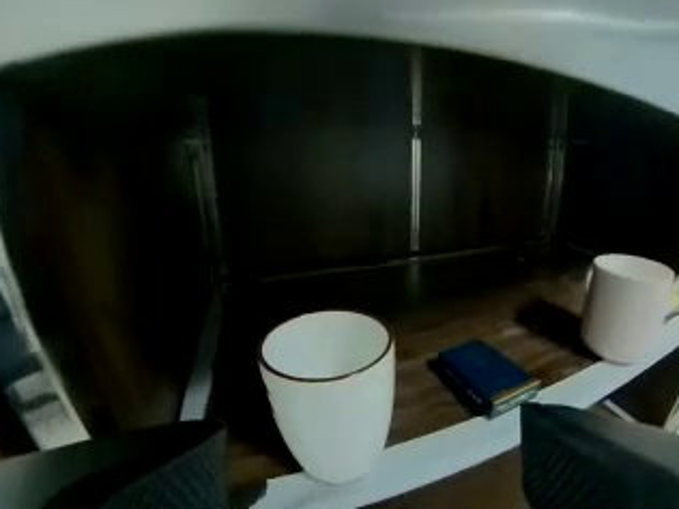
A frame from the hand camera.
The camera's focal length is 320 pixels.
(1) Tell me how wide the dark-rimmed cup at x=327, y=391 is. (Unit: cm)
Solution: Maybe 7.1 centimeters.
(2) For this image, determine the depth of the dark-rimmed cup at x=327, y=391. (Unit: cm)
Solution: The dark-rimmed cup at x=327, y=391 sits about 15.7 centimeters away.
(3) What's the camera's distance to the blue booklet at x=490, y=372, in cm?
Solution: Approximately 26.2 centimeters.
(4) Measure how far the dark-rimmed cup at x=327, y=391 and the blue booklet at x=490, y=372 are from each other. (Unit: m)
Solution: 0.165 meters or so.
